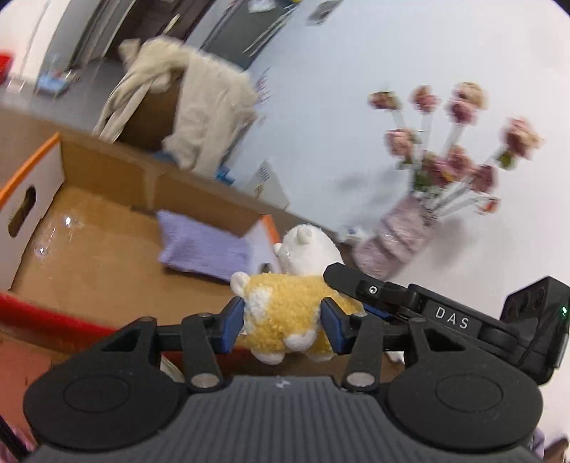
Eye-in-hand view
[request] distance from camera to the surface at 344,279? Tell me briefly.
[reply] I'd estimate 160 millimeters.
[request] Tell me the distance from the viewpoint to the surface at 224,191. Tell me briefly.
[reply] That's 535 millimeters.
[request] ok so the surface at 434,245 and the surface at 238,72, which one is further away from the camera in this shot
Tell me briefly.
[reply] The surface at 238,72.
